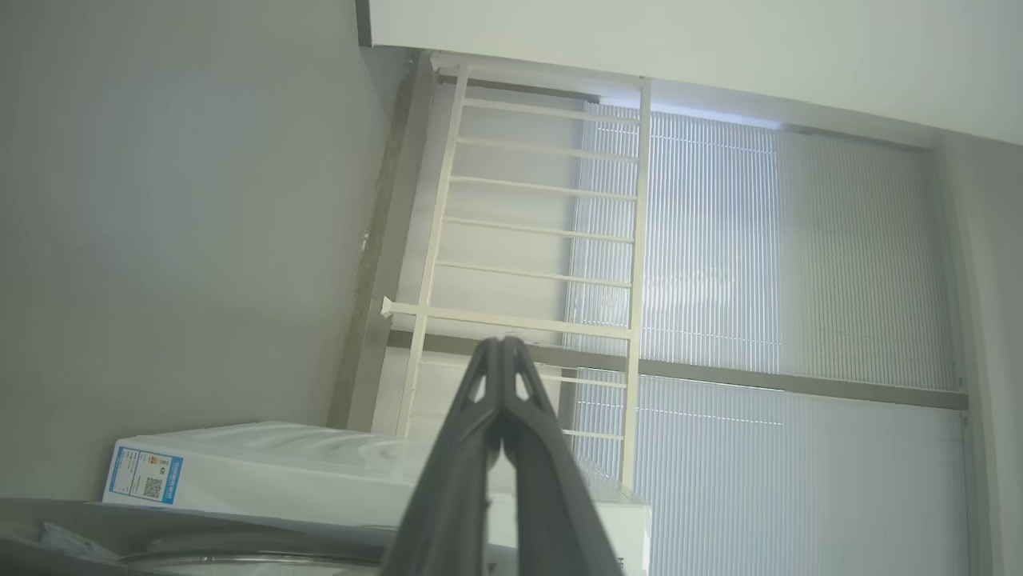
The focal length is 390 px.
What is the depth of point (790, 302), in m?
1.348
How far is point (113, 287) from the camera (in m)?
0.505
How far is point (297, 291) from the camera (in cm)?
90.1
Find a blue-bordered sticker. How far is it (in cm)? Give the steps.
Location: (147, 470)
Endpoints: (113, 467), (177, 481)
Size in pixels = sqrt((177 - 113)**2 + (481 - 467)**2) = 66 px
Physical size ~ 9.3 cm
Distance = focal length * physical size / size in pixels = 390 * 9.3 / 66 = 55.0 cm
